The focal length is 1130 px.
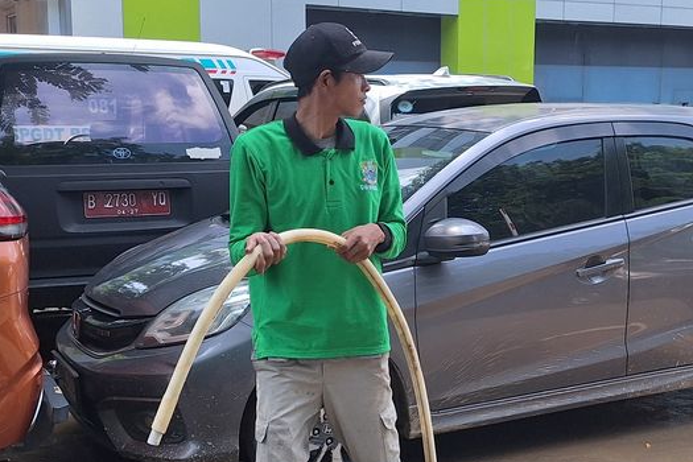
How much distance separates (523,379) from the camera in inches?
201

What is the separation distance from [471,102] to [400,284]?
3339 millimetres

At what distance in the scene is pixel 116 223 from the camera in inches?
242

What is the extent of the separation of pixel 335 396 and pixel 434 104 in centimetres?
461

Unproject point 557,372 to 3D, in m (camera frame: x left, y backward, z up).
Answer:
(-0.99, -5.21, -0.67)

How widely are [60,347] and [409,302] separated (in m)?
1.61

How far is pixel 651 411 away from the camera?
6.11 metres

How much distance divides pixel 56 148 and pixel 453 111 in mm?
2135

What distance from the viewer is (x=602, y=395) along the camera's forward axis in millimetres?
5354

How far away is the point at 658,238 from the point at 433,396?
145 centimetres

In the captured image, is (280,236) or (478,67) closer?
(280,236)

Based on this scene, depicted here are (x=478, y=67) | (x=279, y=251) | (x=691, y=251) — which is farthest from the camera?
(x=478, y=67)

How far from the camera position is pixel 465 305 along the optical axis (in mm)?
4917

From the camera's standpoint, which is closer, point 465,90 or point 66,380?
point 66,380

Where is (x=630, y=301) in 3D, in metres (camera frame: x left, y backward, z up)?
(-1.37, -5.36, -0.34)

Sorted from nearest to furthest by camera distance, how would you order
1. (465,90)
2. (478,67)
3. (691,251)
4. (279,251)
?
(279,251) → (691,251) → (465,90) → (478,67)

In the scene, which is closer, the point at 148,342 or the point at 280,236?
the point at 280,236

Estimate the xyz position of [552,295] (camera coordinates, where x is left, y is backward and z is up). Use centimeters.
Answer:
(-95, -514, -30)

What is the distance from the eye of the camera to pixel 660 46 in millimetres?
22283

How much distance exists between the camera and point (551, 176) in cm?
535

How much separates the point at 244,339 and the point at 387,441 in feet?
3.81

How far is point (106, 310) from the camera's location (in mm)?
4905

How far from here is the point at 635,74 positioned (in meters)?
22.1
